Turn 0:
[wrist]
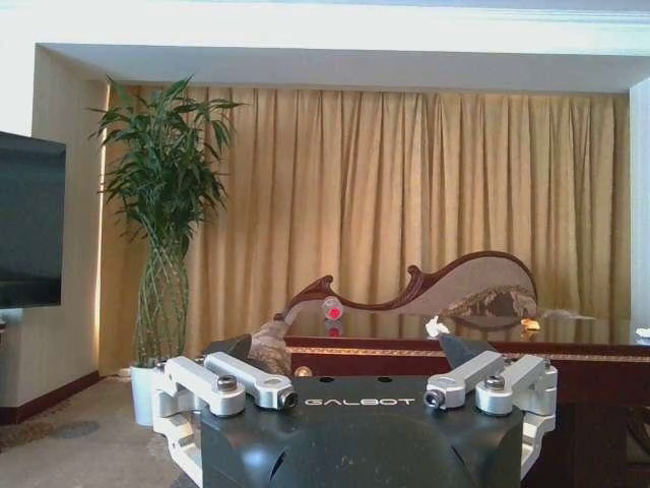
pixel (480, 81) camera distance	2.8 m
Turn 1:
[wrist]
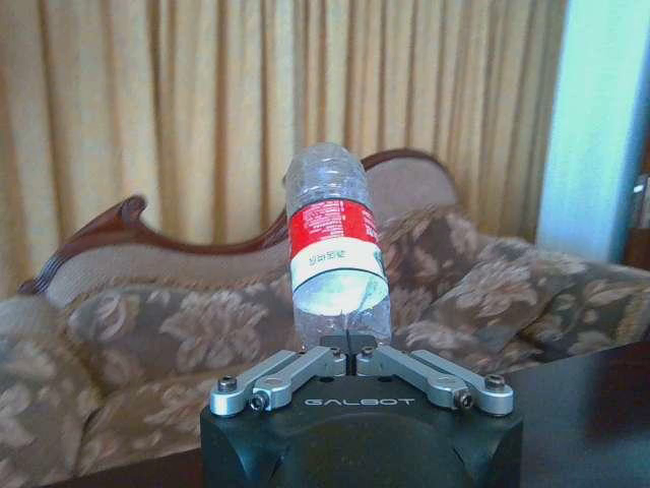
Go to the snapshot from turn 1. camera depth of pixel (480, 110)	2.4 m
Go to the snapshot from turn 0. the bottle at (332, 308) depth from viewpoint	1.2 m
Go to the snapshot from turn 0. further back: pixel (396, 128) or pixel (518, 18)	pixel (396, 128)
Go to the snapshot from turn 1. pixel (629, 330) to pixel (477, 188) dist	1.6 m
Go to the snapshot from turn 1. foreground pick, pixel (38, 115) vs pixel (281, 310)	pixel (281, 310)
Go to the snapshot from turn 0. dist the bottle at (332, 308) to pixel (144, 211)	1.7 m
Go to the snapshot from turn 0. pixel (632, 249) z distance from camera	2.6 m
